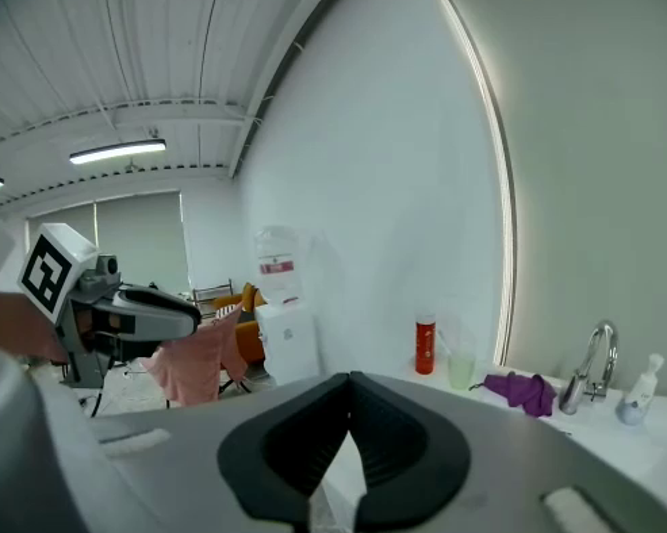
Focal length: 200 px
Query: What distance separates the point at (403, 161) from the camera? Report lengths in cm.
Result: It's roughly 64.5 centimeters from the lens.
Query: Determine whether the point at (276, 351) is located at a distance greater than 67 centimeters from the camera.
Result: Yes.
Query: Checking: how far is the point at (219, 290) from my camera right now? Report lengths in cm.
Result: It's 361.7 centimeters away.
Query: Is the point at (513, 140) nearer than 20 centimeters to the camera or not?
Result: No.
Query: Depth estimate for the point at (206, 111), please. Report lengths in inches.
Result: Depth: 71.2 inches.
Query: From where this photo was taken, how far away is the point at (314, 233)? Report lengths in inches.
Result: 49.5 inches or so.
